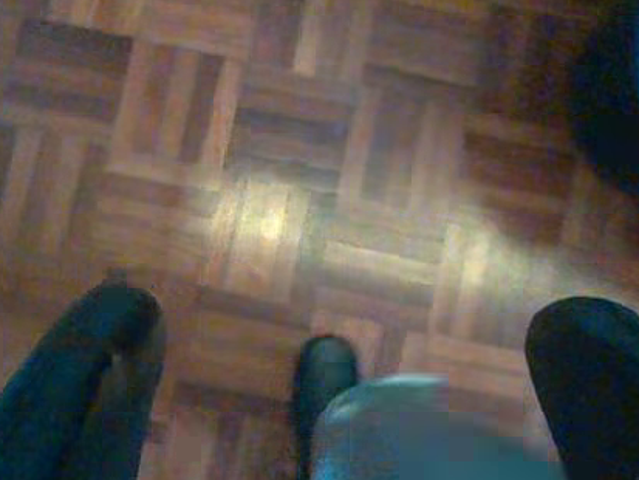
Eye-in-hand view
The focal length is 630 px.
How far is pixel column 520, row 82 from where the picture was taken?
68.0 centimetres
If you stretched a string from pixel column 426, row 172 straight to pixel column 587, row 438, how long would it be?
59.1 centimetres
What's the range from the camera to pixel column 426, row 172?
66.2 centimetres
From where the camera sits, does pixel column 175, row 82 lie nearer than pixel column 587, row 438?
no
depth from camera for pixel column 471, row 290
65.8 centimetres
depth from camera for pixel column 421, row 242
65.8 centimetres
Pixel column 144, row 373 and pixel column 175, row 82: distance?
60.4 centimetres
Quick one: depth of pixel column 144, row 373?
8.6 centimetres
